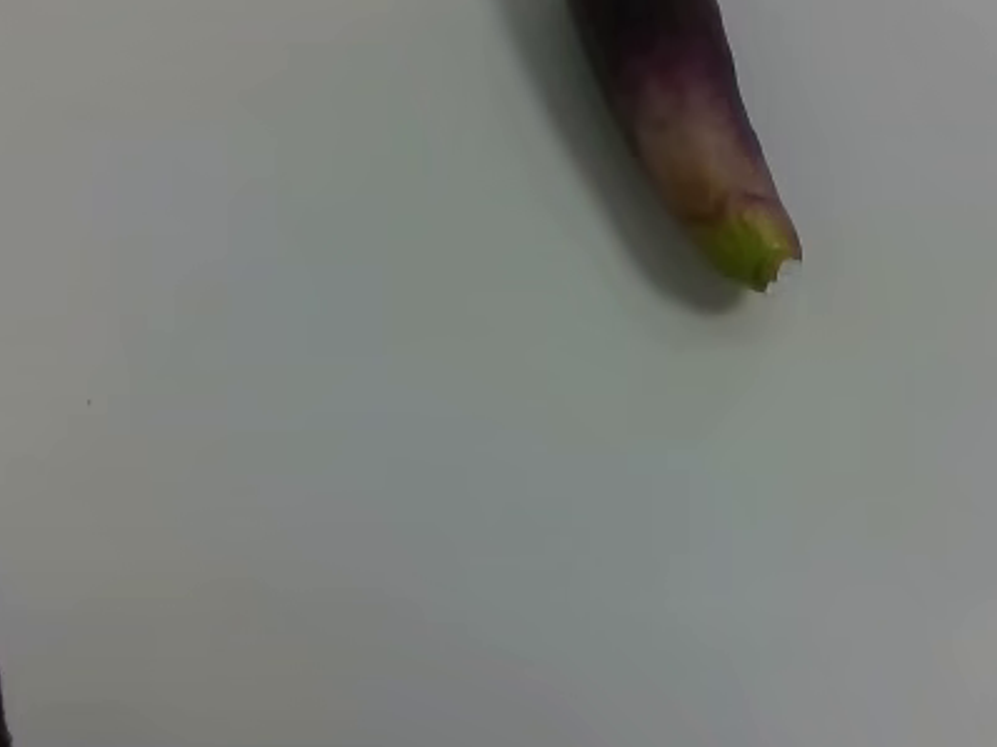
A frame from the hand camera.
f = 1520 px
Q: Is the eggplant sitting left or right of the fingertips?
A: Right.
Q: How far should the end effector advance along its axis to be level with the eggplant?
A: ~30.7 centimeters.
